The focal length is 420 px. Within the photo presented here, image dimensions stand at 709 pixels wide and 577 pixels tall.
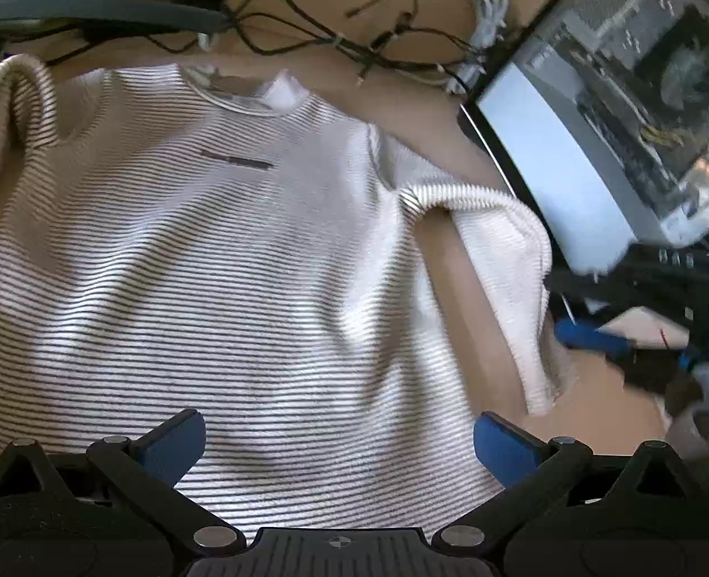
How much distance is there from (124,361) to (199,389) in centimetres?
4.3

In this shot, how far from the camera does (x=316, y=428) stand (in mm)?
225

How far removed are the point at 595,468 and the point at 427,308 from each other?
22.7 centimetres

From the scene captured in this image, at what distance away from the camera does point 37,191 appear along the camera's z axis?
20.3 centimetres

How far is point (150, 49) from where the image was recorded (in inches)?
13.42

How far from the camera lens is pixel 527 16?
474mm

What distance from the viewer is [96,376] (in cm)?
18.1

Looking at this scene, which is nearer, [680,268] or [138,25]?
[680,268]

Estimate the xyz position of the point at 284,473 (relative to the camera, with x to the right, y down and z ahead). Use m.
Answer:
(-0.036, 0.096, 0.203)

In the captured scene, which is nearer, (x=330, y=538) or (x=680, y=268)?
(x=330, y=538)

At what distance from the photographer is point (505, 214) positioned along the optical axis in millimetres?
396

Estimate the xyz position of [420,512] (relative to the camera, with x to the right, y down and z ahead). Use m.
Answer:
(0.041, 0.134, 0.227)

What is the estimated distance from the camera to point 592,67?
39.0cm

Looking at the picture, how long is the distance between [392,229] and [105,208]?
215mm

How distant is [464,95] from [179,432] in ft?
2.071

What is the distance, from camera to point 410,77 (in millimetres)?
531

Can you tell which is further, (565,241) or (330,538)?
(565,241)
